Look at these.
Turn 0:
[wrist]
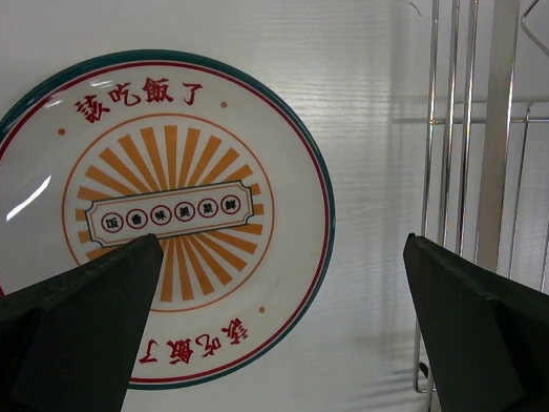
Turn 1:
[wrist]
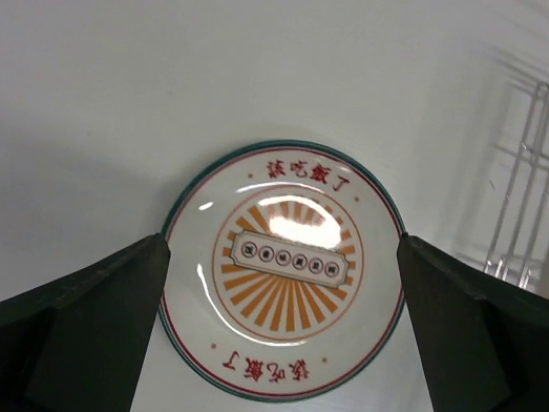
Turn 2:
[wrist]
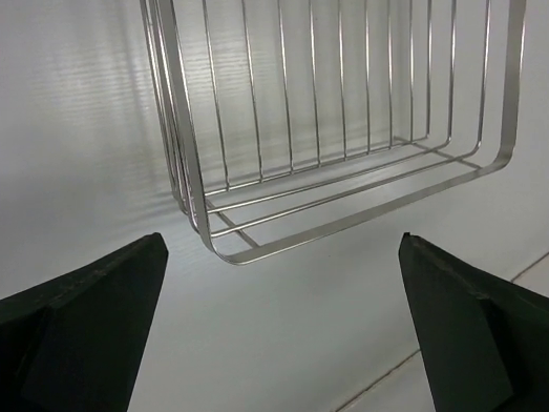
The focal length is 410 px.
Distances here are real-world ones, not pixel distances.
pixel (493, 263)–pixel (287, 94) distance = 0.461 metres
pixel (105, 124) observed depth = 0.280 metres
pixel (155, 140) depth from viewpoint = 0.300 metres
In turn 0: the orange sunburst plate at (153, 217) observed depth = 0.253 metres
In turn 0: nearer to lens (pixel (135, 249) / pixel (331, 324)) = pixel (135, 249)
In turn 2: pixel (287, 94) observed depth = 0.344 metres
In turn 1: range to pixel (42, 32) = 0.306 metres
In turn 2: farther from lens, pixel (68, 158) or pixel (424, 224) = pixel (424, 224)
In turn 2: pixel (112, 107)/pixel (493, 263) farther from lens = pixel (493, 263)
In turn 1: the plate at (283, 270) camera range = 0.333 metres
